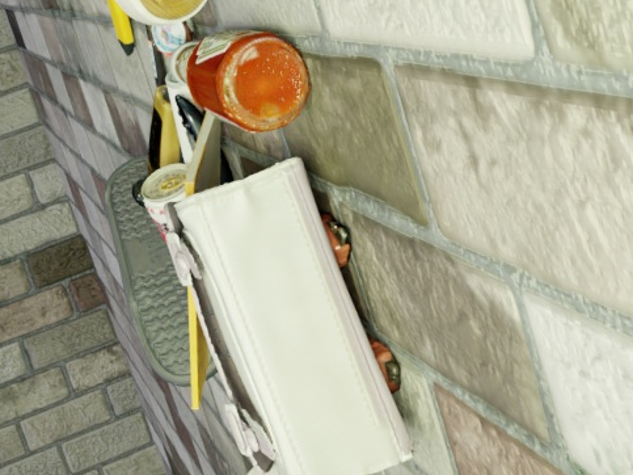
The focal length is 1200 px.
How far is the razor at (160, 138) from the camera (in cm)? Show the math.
Opposite edges: (168, 88), (141, 205)
Real size across the view: about 11.4 cm
Size in the image = sqrt((168 - 141)^2 + (205 - 88)^2) = 120 px
Distance from the camera = focal length * real size / size in the image = 1200 * 11.4 / 120 = 114.0 cm
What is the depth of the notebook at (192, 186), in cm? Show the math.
Opposite edges: (205, 114), (190, 407)
Real size across the view: about 23.3 cm
Size in the image = sqrt((205 - 190)^2 + (407 - 114)^2) = 293 px
Distance from the camera = focal length * real size / size in the image = 1200 * 23.3 / 293 = 95.4 cm
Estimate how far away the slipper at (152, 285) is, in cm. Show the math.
Opposite edges: (128, 160), (181, 386)
Real size across the view: about 24.2 cm
Size in the image = sqrt((181 - 128)^2 + (386 - 160)^2) = 232 px
Distance from the camera = focal length * real size / size in the image = 1200 * 24.2 / 232 = 125.2 cm
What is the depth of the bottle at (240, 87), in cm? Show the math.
Opposite edges: (171, 74), (309, 74)
Real size across the view: about 9.2 cm
Size in the image = 309 - 171 = 138 px
Distance from the camera = focal length * real size / size in the image = 1200 * 9.2 / 138 = 80.0 cm
